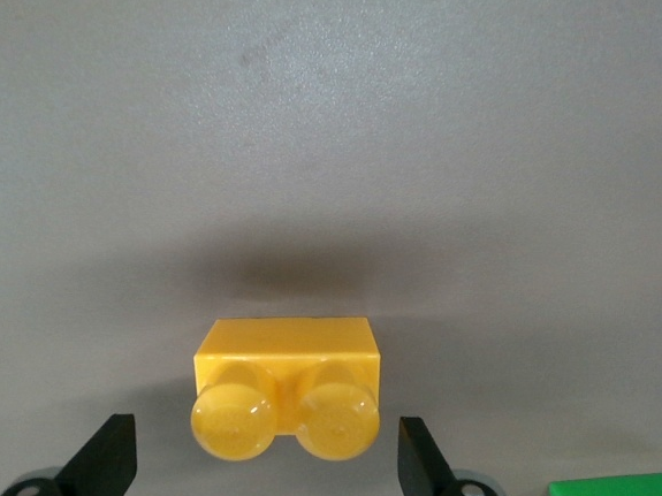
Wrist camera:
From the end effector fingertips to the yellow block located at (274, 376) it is 0.031 m.
